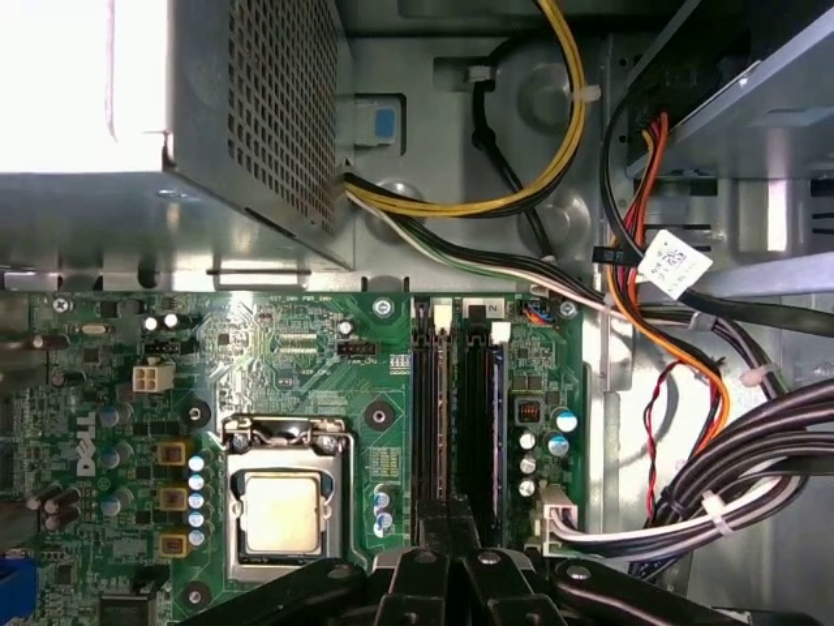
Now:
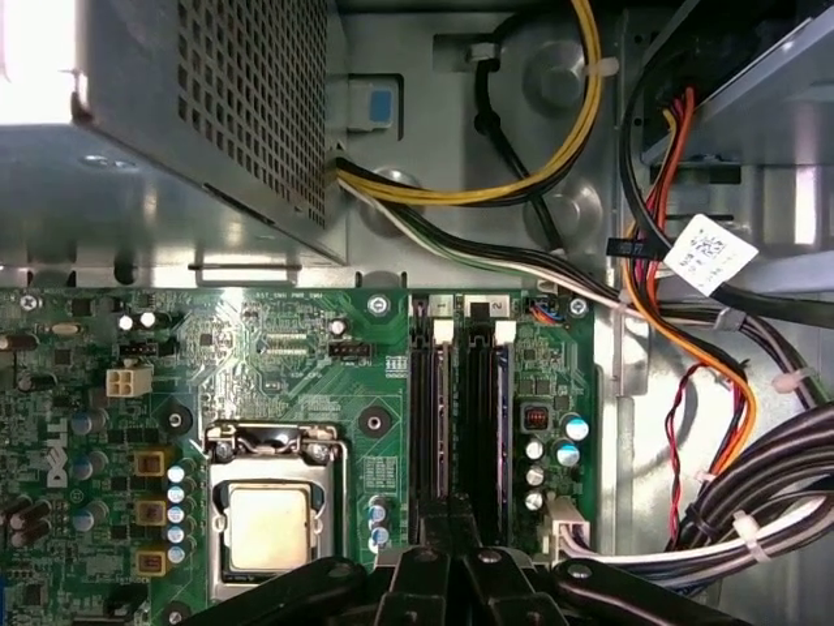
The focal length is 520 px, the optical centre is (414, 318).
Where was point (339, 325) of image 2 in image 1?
[347, 326]
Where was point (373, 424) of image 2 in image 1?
[378, 417]
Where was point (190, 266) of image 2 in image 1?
[208, 271]
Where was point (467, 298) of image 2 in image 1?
[465, 300]
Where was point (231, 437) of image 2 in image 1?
[247, 429]
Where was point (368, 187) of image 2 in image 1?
[374, 199]
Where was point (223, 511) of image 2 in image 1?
[239, 498]
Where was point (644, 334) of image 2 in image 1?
[628, 334]
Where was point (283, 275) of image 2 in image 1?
[294, 280]
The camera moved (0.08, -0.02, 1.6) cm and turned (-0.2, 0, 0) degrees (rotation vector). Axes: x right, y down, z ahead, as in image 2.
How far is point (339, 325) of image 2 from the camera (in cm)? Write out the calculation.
Match in image 1: (347, 326)
Lens distortion: small
Without the rotation = (347, 326) rotated by (0.2, 0, 0) degrees = (347, 324)
Disparity in x = 347 - 339 = 8 px, too small to triangulate
Depth by eye ~ 18.9 cm
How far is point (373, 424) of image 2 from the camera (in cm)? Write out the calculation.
Match in image 1: (378, 417)
Lens distortion: small
Without the rotation = (378, 417) rotated by (0.2, 0, 0) degrees = (378, 415)
Disparity in y = 415 - 424 = -9 px, too small to triangulate
Depth by eye ~ 19.0 cm
